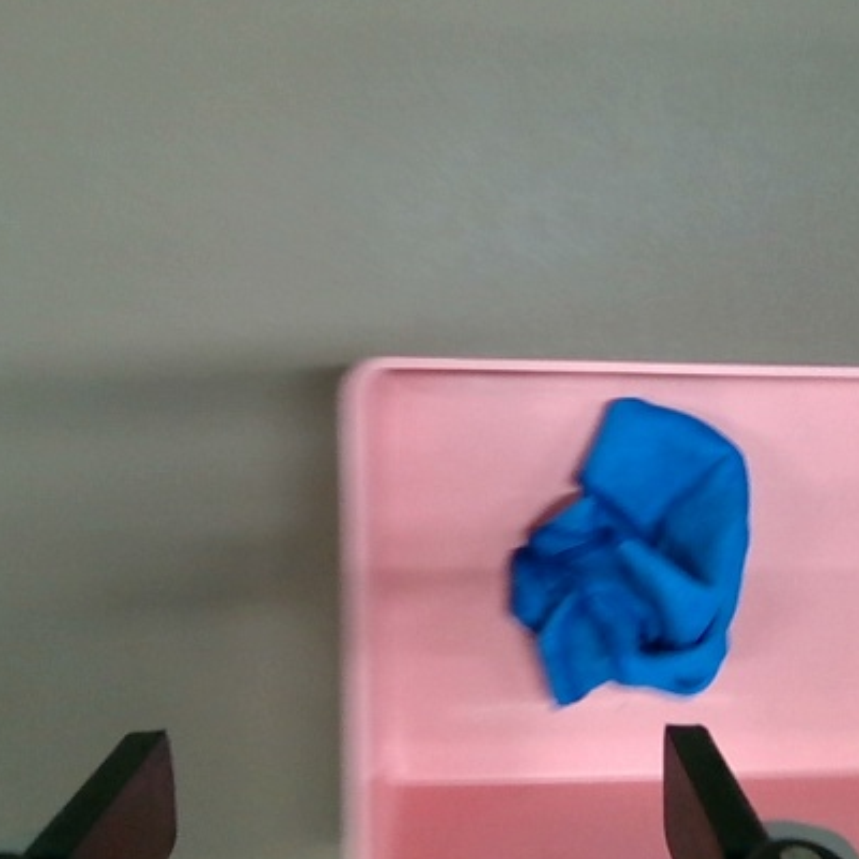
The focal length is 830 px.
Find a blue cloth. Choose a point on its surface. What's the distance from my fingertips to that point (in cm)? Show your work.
Where the fingertips would meet: pixel (418, 741), depth: about 16.4 cm
Blue cloth: pixel (628, 580), depth: about 36.8 cm
Forward = object depth - fingertip depth = 36.8 - 16.4 = 20.4 cm
Right of the fingertips: about 7.9 cm
Down from the fingertips: about 0.3 cm
Total distance = sqrt(forward^2 + right^2 + down^2) = sqrt(20.4^2 + 7.9^2 + 0.3^2) = 21.9 cm
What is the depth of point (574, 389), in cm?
39.1
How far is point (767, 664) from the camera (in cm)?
42.7
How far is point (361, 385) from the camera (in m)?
0.307
